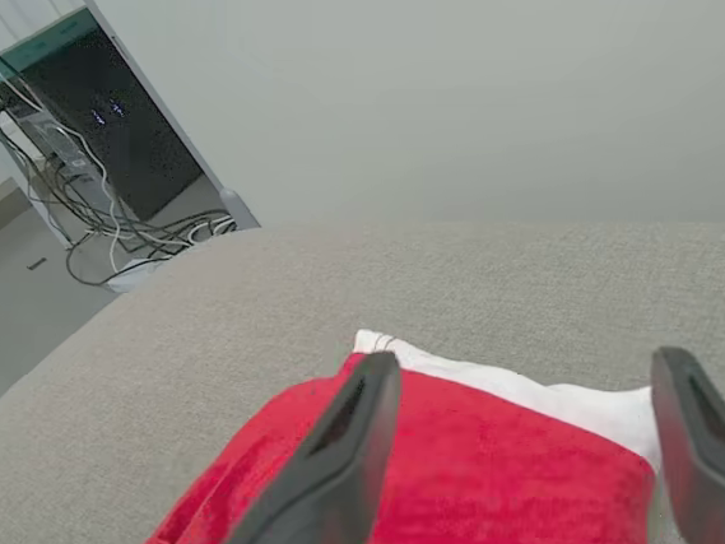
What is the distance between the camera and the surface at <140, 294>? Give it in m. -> ~0.617 meters
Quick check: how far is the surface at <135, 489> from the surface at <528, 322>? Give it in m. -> ~0.224 meters
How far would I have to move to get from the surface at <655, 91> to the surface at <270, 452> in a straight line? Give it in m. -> ~0.499 meters
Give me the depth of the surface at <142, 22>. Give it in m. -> ~0.959 meters
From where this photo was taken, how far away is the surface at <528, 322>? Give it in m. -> ~0.328 meters
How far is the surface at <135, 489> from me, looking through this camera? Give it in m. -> ~0.367 meters
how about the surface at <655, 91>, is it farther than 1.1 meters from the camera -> No
